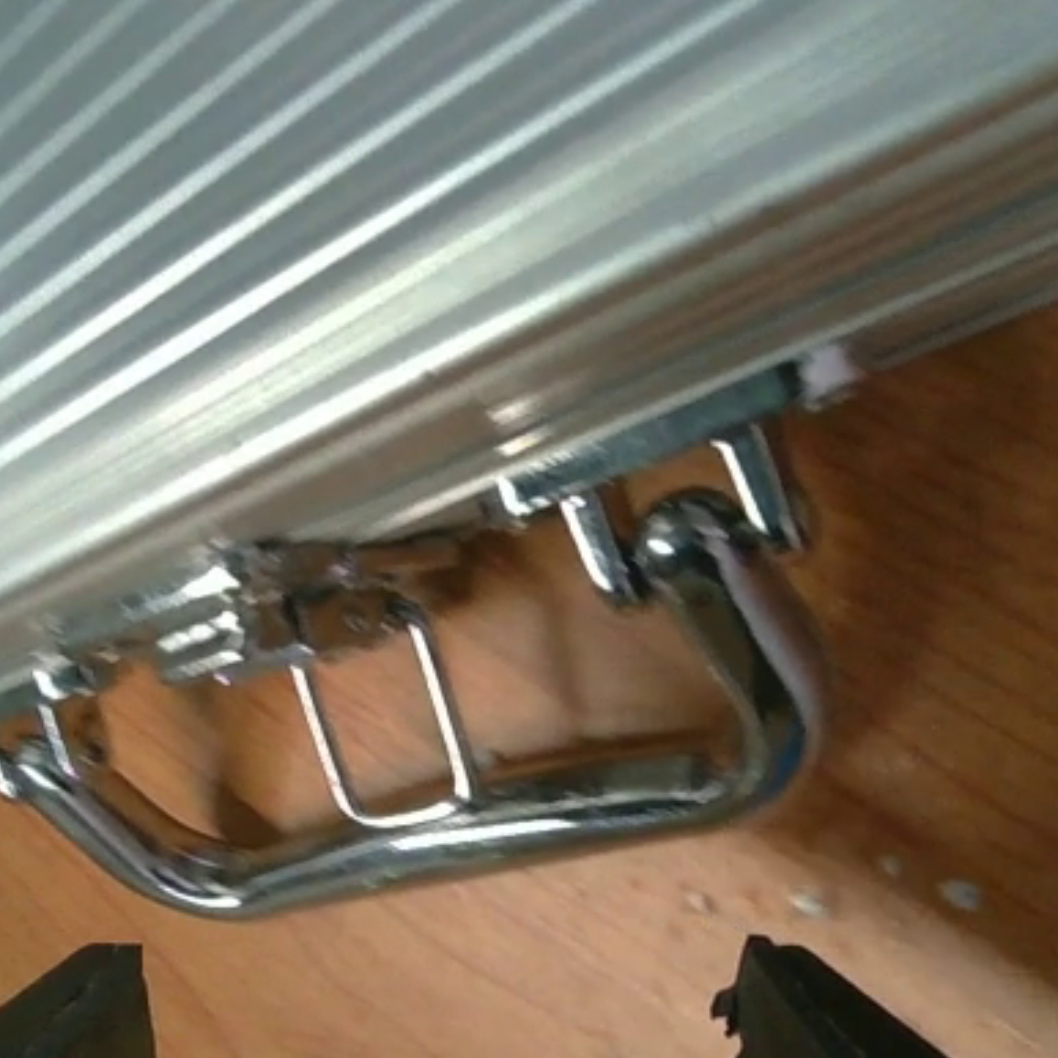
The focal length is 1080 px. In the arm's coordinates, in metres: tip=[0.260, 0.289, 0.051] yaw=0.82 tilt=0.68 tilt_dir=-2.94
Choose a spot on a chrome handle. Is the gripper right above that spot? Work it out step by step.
Chrome handle: at (705, 560)
Spot straight below the gripper: (628, 883)
Gap right in the image ~ 0.019 m
Gap up in the image ~ 0.040 m
Image right, in the arm's axes = (cos(yaw), sin(yaw)) = (cos(0.82), sin(0.82)) = (0.682, 0.731)
Image up, in the arm's axes = (-sin(yaw), cos(yaw)) = (-0.731, 0.682)
Move = gap right * image right + gap up * image up = 0.019 * (0.682, 0.731) + 0.040 * (-0.731, 0.682) = (-0.016, 0.041) m
Target = tip + move = (0.260, 0.289) + (-0.016, 0.041) = (0.244, 0.330) m
Length of the move = sqrt((-0.016)**2 + 0.041**2) = 0.044 m
Lined up (within 0.02 m)? 0.044 >= 0.02, so no
